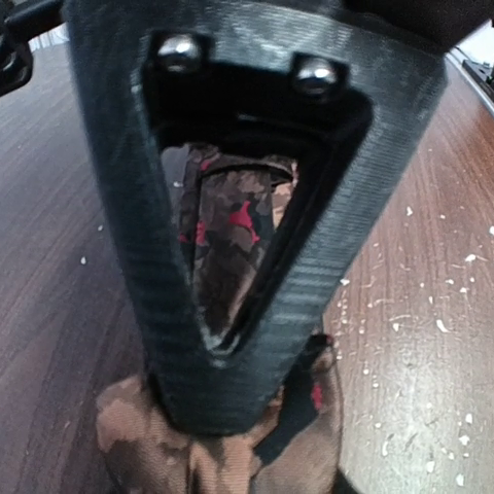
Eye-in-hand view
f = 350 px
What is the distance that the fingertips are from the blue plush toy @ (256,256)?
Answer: can't see any blue plush toy
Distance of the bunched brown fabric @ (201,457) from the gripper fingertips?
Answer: approximately 0.040 m
